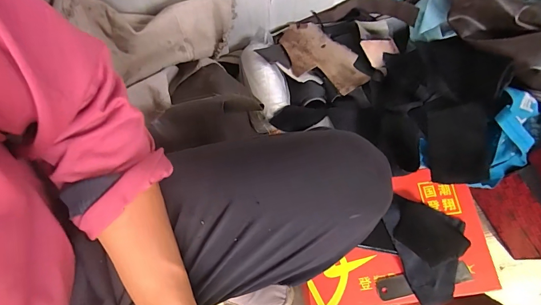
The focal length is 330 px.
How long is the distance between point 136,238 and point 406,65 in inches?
20.36

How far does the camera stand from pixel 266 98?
0.584m

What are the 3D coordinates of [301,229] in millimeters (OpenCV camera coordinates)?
(29, 73, 316)

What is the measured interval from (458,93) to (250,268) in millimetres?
424

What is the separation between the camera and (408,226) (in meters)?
0.538

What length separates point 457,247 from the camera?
529 millimetres

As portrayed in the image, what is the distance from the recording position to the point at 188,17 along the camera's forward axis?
0.510m

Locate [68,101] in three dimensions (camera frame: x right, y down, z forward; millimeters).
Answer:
(-145, -37, 240)

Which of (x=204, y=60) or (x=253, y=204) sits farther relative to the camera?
(x=204, y=60)

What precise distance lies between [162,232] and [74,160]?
0.311ft

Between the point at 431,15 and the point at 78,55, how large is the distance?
55.7 cm

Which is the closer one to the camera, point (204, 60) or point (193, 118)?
point (193, 118)

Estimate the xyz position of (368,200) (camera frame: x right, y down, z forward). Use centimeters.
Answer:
(9.3, 4.5, 31.8)

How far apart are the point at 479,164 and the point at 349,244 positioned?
309mm

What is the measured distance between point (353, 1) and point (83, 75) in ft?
1.658

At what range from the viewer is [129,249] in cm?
28.4

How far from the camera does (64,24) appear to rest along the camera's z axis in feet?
0.743

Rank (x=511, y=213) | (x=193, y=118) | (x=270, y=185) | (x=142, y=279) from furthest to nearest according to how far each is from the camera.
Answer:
(x=511, y=213)
(x=193, y=118)
(x=270, y=185)
(x=142, y=279)

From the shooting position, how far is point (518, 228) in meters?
0.592

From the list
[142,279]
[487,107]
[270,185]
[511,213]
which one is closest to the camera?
[142,279]

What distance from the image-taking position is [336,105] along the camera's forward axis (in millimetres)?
596

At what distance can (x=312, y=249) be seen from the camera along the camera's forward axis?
0.327m

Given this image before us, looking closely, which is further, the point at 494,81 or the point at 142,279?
the point at 494,81
